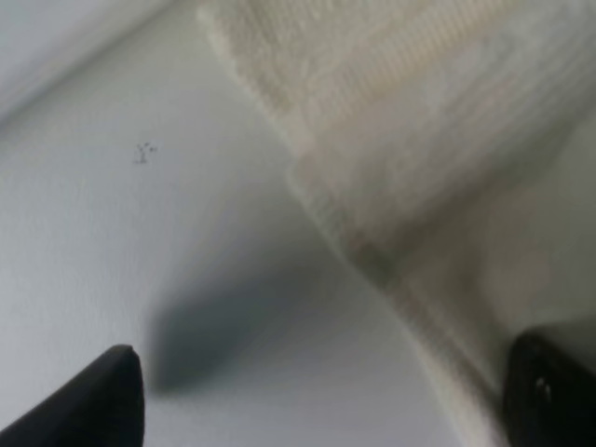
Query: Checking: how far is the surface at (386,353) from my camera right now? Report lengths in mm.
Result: Looks like 118 millimeters.
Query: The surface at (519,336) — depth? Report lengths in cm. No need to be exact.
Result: That's 11 centimeters.
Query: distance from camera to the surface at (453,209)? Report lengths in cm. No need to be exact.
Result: Depth: 11 centimeters.
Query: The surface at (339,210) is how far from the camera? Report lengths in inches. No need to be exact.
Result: Around 4 inches.
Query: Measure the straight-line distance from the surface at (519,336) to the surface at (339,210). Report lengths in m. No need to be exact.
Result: Roughly 0.04 meters in a straight line.
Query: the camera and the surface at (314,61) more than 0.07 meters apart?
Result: Yes
